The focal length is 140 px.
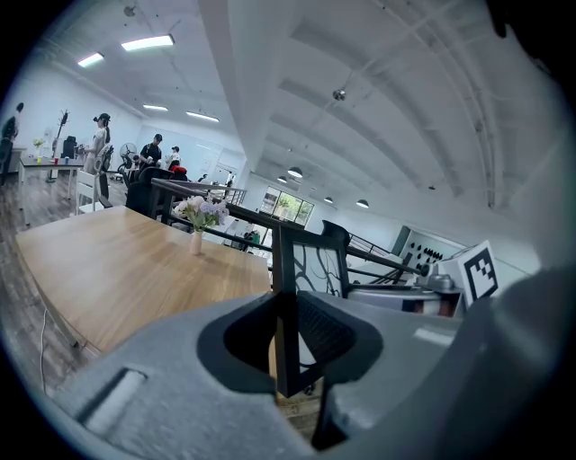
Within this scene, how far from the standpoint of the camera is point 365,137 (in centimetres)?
304.9

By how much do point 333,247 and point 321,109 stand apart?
3944 mm

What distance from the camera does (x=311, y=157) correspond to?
5.04 meters

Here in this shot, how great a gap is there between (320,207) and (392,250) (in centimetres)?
398.3

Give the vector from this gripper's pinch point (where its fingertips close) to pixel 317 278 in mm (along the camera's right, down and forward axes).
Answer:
(24, 2, 28)

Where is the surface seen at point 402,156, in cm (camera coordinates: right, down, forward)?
(340.3, -210.0, 303.6)

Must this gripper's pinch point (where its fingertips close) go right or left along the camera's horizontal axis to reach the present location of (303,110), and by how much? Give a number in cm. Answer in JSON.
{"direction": "right", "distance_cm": 40.6}

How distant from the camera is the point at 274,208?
21.912 ft

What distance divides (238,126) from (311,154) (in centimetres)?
339.9

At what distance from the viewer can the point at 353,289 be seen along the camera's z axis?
14.9 centimetres

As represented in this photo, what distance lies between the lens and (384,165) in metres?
3.83

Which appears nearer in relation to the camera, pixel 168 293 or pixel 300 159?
pixel 168 293

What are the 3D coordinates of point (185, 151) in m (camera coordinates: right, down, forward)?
(-3.793, -2.839, 3.956)

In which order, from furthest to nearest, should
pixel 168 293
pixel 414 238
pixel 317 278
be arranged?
pixel 414 238 → pixel 168 293 → pixel 317 278

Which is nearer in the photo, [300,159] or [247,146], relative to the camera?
[247,146]

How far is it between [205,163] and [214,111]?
1.93 m

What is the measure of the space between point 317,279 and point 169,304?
0.49 meters

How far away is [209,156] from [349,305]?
19.607ft

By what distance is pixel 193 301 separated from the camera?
1.259 feet

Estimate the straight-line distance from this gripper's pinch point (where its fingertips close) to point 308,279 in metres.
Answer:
0.03

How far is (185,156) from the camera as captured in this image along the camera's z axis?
157.51 inches

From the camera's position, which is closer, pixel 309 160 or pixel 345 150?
pixel 345 150

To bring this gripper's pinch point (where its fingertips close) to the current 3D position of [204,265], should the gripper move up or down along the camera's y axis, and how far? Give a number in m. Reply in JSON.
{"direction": "down", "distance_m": 0.135}

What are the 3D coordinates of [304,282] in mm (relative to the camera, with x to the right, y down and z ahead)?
(17, 55, 129)

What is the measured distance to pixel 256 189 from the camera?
256.11 inches

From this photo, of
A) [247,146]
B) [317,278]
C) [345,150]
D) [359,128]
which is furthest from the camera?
[345,150]

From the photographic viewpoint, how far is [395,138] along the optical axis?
8.435 ft
